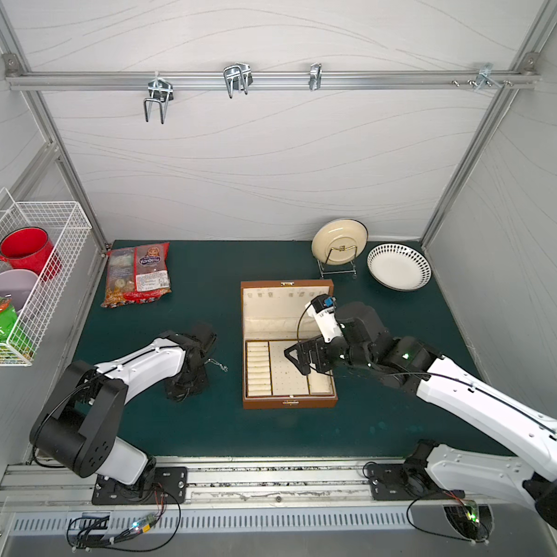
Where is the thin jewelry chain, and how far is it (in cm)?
(225, 369), 93.0 cm
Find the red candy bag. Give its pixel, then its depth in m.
(137, 274), 1.081 m
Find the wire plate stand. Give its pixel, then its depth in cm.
(352, 272), 112.1 cm
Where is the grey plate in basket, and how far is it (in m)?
(21, 281), 0.639 m
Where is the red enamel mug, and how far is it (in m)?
(29, 247), 0.666 m
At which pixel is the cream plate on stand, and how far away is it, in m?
(338, 242), 1.030 m
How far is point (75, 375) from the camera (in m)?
0.467
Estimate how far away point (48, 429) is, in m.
0.446
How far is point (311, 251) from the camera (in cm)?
109.5
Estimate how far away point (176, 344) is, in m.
0.642
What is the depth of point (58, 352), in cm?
99.0
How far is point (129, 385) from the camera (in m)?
0.491
